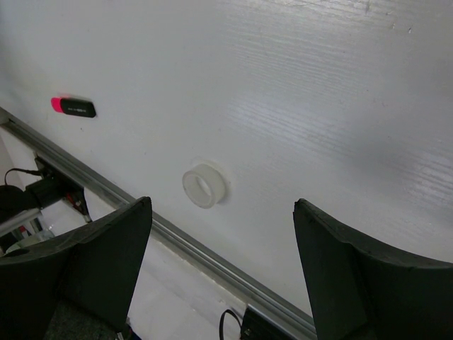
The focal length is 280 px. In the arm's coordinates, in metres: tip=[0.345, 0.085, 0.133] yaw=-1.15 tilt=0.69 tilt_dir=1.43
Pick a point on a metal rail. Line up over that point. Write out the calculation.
Metal rail: pixel (271, 304)
Where the gripper would land: (307, 132)
Error right in the picture ≈ -0.017 m
Error up in the picture ≈ -0.259 m
Picture right, in the arm's axes = (cos(yaw), sin(yaw)) = (cos(-1.15), sin(-1.15)) = (0.408, -0.913)
Picture up, in the arm's axes = (-sin(yaw), cos(yaw)) = (0.913, 0.408)
Move = error right · picture right + error up · picture up = -0.017 · (0.408, -0.913) + (-0.259) · (0.913, 0.408) = (-0.243, -0.090) m
Target = tip + move = (0.345, 0.085) + (-0.243, -0.090) = (0.102, -0.005) m
Distance to move = √((-0.243)² + (-0.090)²) = 0.259 m
Lined up before moving (within 0.02 m)? 0.259 ≥ 0.02, so no
